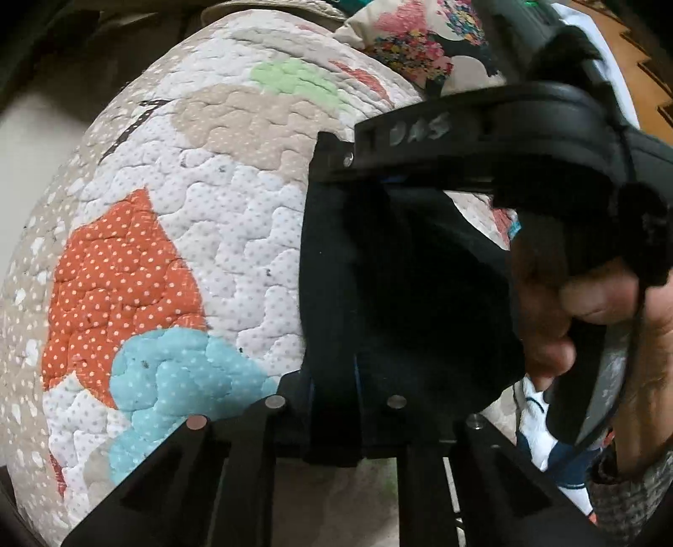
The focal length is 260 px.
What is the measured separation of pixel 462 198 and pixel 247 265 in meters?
0.298

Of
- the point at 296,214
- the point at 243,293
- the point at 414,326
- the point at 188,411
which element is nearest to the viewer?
the point at 188,411

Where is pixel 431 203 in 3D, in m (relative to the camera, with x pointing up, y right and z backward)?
(0.071, 0.084, -0.209)

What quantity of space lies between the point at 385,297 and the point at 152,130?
0.591ft

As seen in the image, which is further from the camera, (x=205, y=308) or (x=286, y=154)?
(x=286, y=154)

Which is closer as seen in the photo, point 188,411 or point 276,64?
point 188,411

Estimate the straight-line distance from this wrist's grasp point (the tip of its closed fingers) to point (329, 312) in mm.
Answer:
21

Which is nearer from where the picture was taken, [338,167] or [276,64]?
[338,167]

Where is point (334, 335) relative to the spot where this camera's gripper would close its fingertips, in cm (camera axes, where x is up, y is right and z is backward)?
(0.8, 0.0, -0.2)

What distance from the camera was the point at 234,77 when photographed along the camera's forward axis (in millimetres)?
141

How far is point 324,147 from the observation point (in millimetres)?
151

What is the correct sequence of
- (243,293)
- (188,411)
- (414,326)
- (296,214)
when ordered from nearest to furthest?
1. (188,411)
2. (243,293)
3. (296,214)
4. (414,326)

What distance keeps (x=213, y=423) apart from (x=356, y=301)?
10.2 cm

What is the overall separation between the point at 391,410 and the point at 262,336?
0.066m

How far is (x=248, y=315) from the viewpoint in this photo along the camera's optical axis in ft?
0.368

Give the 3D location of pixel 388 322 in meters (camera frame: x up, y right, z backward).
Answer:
(-0.024, 0.032, -0.156)

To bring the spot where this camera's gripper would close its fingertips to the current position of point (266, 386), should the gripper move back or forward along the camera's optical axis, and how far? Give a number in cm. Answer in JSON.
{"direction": "back", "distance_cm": 2.3}

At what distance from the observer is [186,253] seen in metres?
0.102

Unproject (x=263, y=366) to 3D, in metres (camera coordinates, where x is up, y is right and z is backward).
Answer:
(-0.037, -0.033, -0.110)

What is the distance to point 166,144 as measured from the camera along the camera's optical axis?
107mm

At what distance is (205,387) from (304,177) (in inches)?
5.00

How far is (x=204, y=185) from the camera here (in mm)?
113

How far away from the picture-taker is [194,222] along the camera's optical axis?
107 mm

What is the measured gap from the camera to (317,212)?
0.477ft

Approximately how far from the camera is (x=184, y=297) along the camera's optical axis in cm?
9.8

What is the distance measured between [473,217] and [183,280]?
0.341m

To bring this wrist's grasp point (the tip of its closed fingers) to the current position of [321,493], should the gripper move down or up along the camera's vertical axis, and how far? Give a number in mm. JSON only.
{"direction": "down", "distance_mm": 74}
